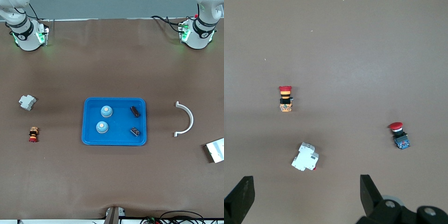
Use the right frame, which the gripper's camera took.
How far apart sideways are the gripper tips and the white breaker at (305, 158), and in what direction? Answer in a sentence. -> I'd say 2.7 centimeters to the left.
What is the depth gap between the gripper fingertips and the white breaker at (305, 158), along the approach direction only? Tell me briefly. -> Around 38.3 centimeters forward.
